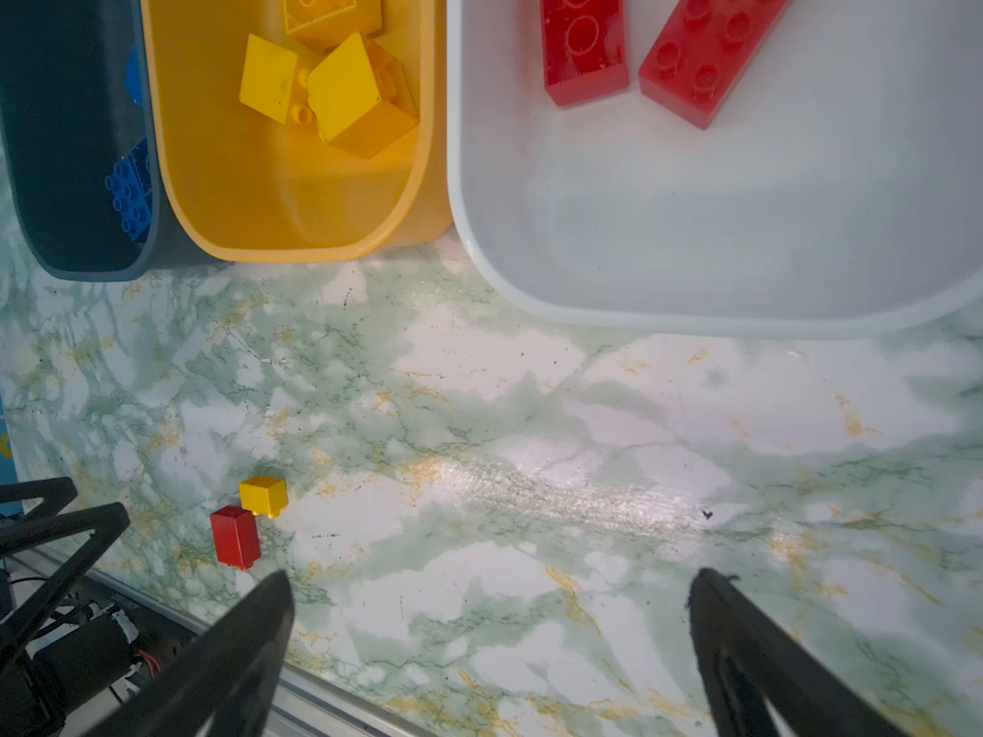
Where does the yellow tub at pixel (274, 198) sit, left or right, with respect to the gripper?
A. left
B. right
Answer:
A. left
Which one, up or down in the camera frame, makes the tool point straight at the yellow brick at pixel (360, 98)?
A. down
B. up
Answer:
B. up
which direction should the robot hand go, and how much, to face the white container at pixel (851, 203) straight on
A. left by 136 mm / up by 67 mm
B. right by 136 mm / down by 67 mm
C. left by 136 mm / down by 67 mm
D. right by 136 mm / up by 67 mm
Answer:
D. right by 136 mm / up by 67 mm
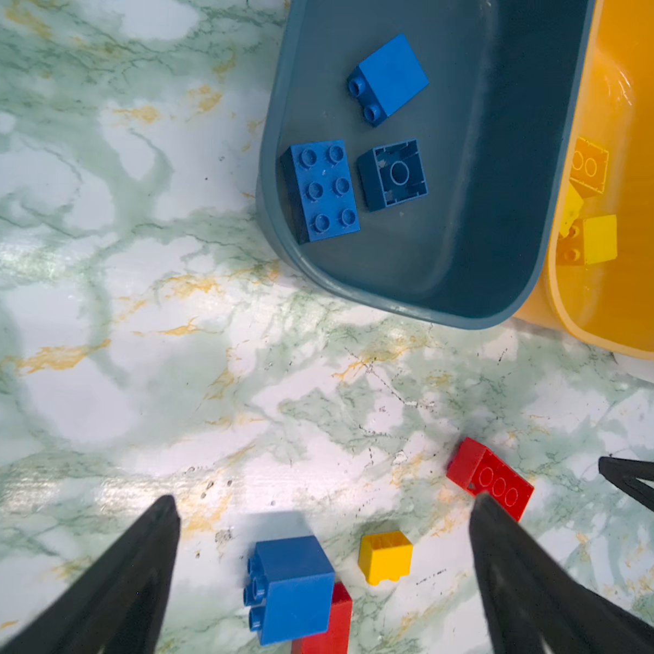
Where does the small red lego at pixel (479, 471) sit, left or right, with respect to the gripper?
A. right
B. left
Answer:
A. right
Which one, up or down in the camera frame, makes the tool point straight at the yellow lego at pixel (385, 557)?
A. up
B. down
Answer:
B. down
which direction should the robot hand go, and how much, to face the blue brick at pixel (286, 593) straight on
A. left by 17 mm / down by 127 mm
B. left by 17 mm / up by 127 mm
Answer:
A. left by 17 mm / down by 127 mm
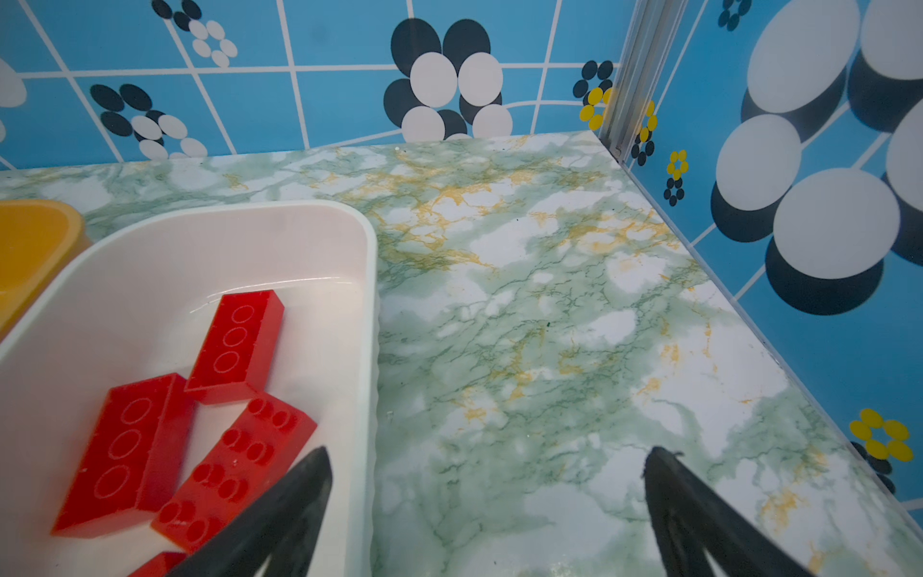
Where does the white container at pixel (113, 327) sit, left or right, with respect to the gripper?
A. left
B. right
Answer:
A. left
